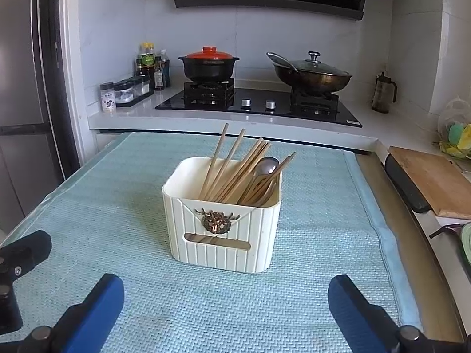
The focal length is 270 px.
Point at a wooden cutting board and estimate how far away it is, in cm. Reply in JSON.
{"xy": [440, 180], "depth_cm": 50.3}
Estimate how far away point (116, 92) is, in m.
0.958
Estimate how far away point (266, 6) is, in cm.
106.3
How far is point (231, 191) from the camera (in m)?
0.427
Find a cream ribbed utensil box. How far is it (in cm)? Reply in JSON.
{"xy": [225, 236], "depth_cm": 37.0}
